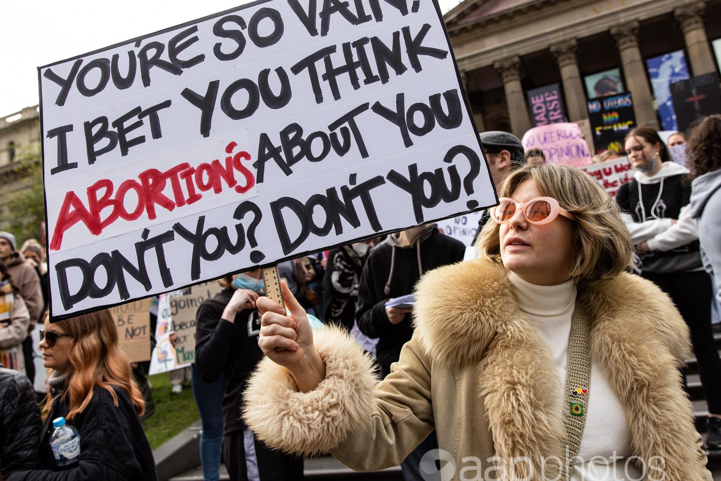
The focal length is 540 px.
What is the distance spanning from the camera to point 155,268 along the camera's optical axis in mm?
1572

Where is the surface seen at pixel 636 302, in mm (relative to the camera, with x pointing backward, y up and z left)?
(-1632, -186, -835)

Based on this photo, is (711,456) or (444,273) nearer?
(444,273)

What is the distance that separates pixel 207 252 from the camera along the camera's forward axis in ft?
5.12

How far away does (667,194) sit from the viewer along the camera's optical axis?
3.84 m

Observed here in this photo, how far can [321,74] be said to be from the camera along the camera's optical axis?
5.48 feet

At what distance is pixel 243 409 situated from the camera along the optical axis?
170 centimetres

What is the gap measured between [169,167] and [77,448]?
4.72 ft

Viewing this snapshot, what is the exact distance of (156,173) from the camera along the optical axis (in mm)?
1641

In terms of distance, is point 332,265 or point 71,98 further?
point 332,265

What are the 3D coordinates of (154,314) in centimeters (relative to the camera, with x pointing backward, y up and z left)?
(-705, -94, 264)

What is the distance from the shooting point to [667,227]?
3553 millimetres

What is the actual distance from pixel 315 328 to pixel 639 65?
28.8 meters

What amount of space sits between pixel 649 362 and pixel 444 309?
567mm

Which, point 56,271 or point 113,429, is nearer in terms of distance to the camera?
point 56,271

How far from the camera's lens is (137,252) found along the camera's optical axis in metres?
1.60

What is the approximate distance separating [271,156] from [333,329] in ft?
1.77

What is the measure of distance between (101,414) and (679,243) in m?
3.41

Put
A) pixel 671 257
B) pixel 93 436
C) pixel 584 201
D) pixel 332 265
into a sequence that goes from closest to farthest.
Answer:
pixel 584 201, pixel 93 436, pixel 671 257, pixel 332 265

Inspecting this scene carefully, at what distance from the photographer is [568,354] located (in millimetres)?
1569

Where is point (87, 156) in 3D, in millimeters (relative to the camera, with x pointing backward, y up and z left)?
(-1689, 260, 843)

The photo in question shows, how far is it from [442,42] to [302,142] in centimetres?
52

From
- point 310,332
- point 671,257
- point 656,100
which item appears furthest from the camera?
point 656,100
